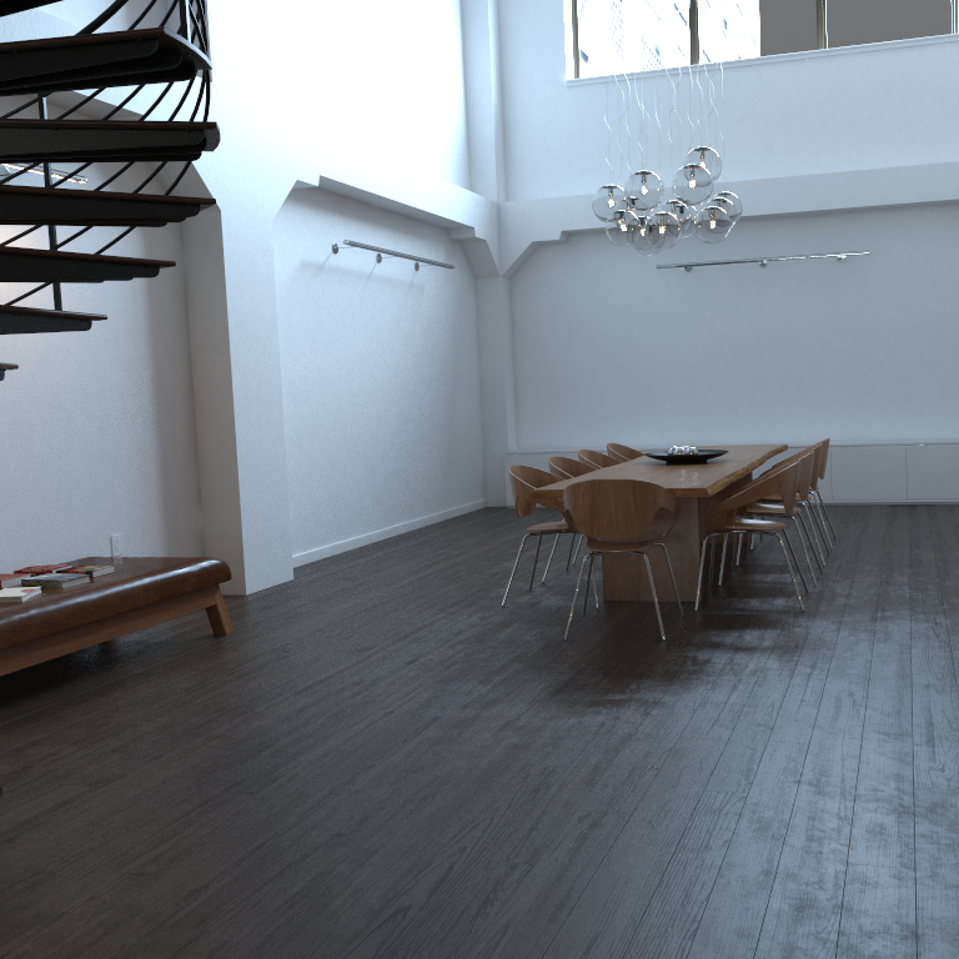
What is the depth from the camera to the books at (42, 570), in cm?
572.1
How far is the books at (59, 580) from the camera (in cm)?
534.9
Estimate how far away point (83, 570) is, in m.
5.603
